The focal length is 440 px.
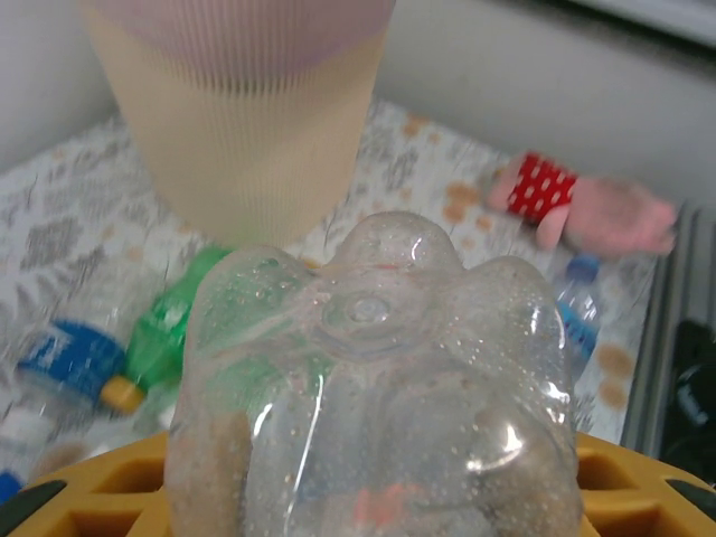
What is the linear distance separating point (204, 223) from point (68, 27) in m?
0.327

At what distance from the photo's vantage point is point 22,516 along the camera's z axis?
5.7 cm

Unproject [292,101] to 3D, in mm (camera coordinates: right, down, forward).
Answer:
(-46, -127, 334)

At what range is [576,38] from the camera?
619 millimetres

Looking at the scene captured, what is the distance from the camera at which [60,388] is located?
0.316 meters

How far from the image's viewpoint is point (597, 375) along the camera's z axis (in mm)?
438

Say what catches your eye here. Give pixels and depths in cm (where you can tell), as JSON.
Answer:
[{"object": "bin", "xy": [241, 145], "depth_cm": 35.5}, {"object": "clear plastic bottle", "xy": [375, 368]}, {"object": "red band", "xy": [539, 187]}]

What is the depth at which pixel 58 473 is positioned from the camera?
0.221 ft

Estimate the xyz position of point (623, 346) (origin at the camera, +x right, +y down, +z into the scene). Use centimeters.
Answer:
(28.8, 8.2, 46.4)

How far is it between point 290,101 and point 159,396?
255 mm

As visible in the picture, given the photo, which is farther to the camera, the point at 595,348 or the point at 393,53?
the point at 393,53

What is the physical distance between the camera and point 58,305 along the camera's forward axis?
412 mm

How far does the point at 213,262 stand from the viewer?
15.65 inches

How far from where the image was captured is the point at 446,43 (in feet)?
2.358

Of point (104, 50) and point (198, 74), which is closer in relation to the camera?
point (198, 74)

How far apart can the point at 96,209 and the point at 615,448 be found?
21.28 inches

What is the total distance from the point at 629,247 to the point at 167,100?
0.482 m

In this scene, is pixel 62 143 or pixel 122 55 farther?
pixel 62 143
